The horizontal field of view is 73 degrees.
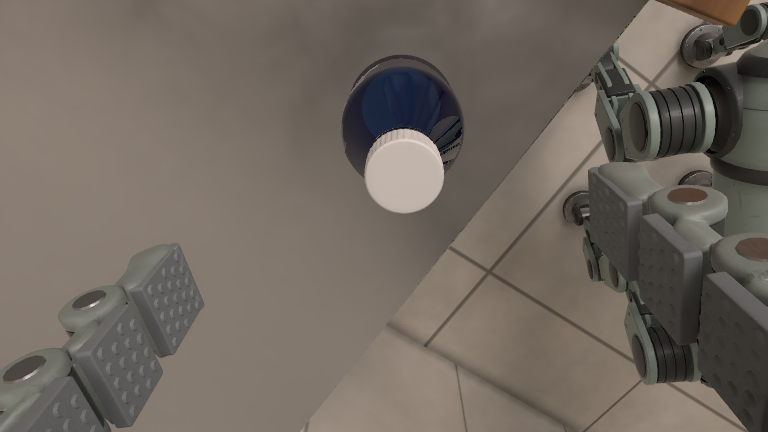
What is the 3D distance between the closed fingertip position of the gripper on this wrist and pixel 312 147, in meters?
0.200

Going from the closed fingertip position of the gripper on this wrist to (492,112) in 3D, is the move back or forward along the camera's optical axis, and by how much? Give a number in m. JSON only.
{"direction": "forward", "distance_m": 0.176}

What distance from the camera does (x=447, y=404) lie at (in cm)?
134.1

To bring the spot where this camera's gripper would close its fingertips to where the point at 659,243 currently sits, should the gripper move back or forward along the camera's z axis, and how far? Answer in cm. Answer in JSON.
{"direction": "back", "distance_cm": 4.4}

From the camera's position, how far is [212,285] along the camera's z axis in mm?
381

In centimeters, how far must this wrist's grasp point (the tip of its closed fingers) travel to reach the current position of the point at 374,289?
23.5

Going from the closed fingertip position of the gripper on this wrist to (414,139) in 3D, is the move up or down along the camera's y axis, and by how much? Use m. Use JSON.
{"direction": "up", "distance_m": 0.037}

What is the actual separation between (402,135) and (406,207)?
2.9 centimetres

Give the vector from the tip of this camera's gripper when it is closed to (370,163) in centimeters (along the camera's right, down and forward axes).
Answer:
(-0.5, -2.8, 5.5)

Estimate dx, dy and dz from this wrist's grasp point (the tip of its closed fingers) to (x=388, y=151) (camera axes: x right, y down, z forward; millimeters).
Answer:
(2, -32, 53)

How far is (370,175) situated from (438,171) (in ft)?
0.089

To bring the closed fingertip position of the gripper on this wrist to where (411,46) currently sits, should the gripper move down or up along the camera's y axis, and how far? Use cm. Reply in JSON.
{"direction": "up", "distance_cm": 10.8}

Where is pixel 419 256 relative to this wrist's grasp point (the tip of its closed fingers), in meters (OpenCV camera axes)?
(0.025, 0.022, 0.218)

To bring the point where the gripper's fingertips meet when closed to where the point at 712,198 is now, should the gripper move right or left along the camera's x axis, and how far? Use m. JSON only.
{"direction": "right", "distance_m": 0.070}

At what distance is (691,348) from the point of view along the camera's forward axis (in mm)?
788

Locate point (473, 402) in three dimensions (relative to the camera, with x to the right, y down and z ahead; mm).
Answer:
(245, 510, 1420)

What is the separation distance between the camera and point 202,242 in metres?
0.367

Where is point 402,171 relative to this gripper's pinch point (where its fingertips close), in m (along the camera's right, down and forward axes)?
(0.007, -0.025, 0.056)

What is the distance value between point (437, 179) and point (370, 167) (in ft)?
0.089

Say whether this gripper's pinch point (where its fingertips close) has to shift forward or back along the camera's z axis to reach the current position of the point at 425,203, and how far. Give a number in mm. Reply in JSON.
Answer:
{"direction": "forward", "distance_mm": 62}
